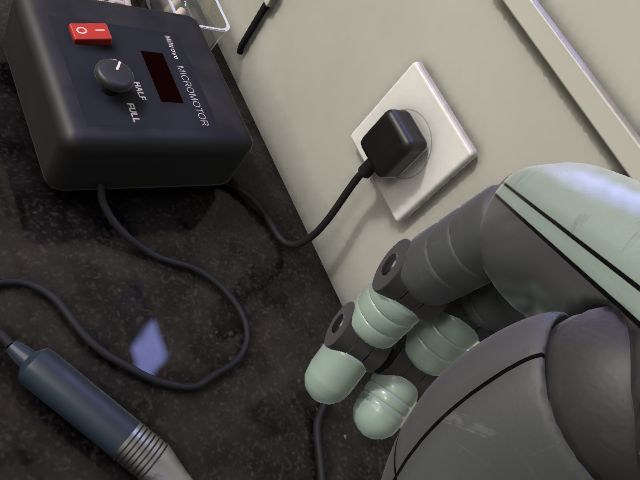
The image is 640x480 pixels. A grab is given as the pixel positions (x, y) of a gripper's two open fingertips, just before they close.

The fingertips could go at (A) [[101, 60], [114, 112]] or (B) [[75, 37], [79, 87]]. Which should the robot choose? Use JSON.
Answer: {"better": "A", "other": "slips"}

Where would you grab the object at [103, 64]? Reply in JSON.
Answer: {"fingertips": [[73, 70], [144, 102]]}

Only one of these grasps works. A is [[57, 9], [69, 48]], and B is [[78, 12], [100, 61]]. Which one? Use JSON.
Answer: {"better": "B", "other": "slips"}

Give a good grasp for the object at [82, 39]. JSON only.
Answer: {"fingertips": [[81, 17], [95, 56]]}

